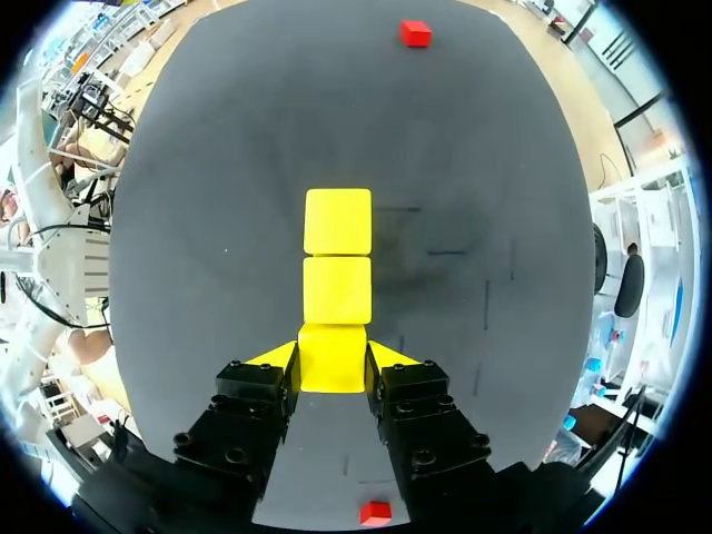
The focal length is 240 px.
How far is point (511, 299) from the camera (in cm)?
18.0
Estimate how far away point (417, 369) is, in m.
0.07
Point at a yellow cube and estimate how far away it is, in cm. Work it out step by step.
Location: (337, 216)
Opposite edges: (305, 222), (371, 222)
Size in pixels = 371 − 305 = 66 px
Physical size ≈ 3.0 cm
Depth = focal length × physical size ÷ size in pixels = 240 × 3.0 ÷ 66 = 10.9 cm
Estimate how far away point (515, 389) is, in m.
0.17
